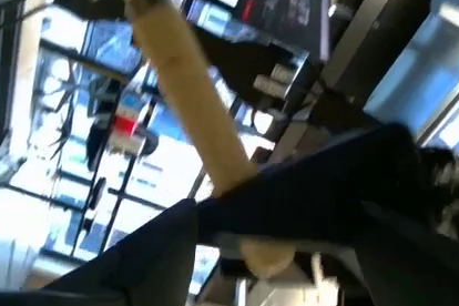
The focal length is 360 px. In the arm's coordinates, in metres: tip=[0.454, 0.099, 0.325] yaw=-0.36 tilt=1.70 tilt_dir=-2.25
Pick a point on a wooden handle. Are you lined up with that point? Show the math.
Wooden handle: pixel (166, 39)
Going straight down, the gripper lands at: (281, 211)
Gap right in the image ~ 0.024 m, ignoring height (the point only appears left of the landing spot because of the viewpoint)
Gap up in the image ~ -0.032 m, ignoring height (the point only appears above the landing spot because of the viewpoint)
Image right, in the arm's axes = (cos(yaw), sin(yaw)) = (cos(-0.36), sin(-0.36)) = (0.936, -0.352)
Image up, in the arm's axes = (-sin(yaw), cos(yaw)) = (0.352, 0.936)
Move = gap right * image right + gap up * image up = 0.024 * (0.936, -0.352) + (-0.032) * (0.352, 0.936) = (0.011, -0.038) m
Target = tip + move = (0.454, 0.099) + (0.011, -0.038) = (0.465, 0.061) m
Length of the move = sqrt(0.011**2 + (-0.038)**2) = 0.040 m
Lined up (within 0.02 m)? 0.040 >= 0.02, so no
